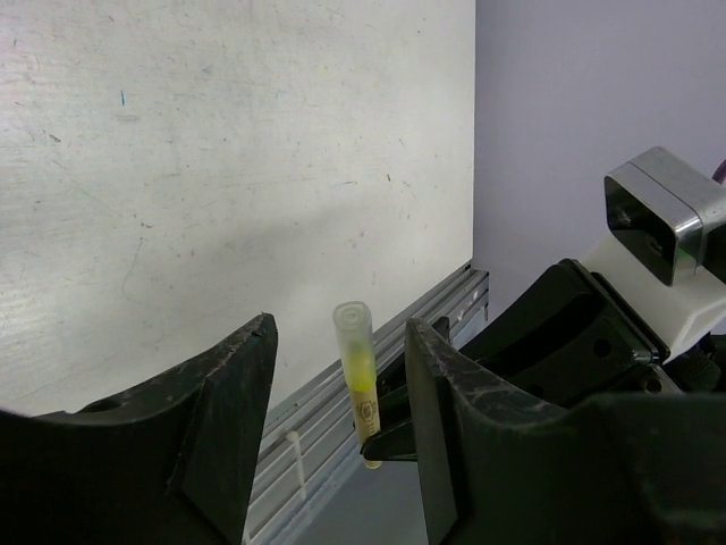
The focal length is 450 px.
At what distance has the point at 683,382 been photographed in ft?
0.63

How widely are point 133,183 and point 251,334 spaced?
0.478 ft

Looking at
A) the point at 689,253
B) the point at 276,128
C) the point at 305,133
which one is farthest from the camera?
the point at 305,133

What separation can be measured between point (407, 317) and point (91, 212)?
382 mm

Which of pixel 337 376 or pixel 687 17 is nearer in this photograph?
pixel 337 376

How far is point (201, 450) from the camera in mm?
82

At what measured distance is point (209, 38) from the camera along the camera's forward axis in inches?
9.96

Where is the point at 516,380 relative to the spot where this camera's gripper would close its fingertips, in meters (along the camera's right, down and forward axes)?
(0.076, 0.029, 0.045)

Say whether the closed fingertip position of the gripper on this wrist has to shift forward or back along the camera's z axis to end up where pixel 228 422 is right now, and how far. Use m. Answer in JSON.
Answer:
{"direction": "back", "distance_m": 0.052}

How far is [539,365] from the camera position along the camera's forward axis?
0.19m

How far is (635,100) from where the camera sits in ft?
1.96

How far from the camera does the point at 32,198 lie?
0.19 m

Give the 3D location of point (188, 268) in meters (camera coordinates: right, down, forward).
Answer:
(-0.097, -0.005, 0.260)

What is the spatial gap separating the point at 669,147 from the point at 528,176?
0.18 metres

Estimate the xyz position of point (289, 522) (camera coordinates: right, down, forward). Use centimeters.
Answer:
(-5.5, 21.0, 37.8)

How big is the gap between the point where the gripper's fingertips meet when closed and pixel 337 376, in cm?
28.2

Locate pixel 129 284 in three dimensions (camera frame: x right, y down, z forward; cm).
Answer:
(-11.7, 0.4, 23.0)

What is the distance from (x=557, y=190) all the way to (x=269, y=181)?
528mm

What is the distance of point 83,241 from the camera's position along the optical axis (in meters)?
0.21

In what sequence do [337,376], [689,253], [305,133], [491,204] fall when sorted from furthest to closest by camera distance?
[491,204] > [337,376] > [305,133] > [689,253]

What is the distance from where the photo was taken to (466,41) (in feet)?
1.94

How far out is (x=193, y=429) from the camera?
7.8cm

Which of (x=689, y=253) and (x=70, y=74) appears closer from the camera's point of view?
(x=689, y=253)

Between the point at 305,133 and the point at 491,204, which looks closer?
the point at 305,133

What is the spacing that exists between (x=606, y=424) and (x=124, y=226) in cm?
23.6

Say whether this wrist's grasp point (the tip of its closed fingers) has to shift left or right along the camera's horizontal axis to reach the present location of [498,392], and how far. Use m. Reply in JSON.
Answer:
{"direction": "right", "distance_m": 0.032}

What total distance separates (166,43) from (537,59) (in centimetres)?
57.8
